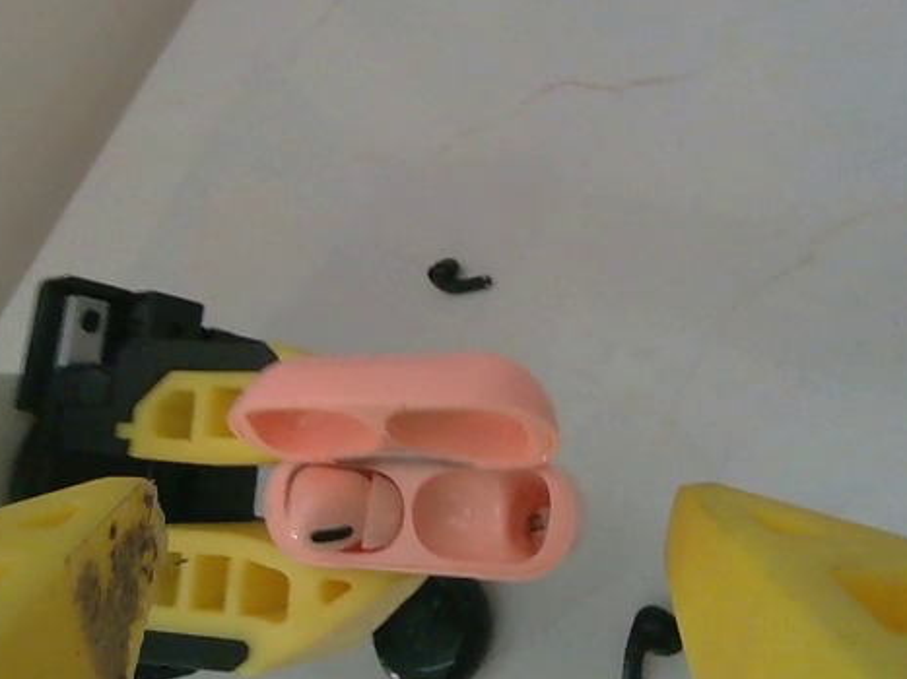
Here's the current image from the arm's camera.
* **axial distance tip to the pale pink earbud at <338, 507>:** 34 mm
* **gripper advance to level with the pink charging case at <412, 472>:** 35 mm
* **end effector lateral offset to the pale pink earbud at <338, 507>:** 13 mm left
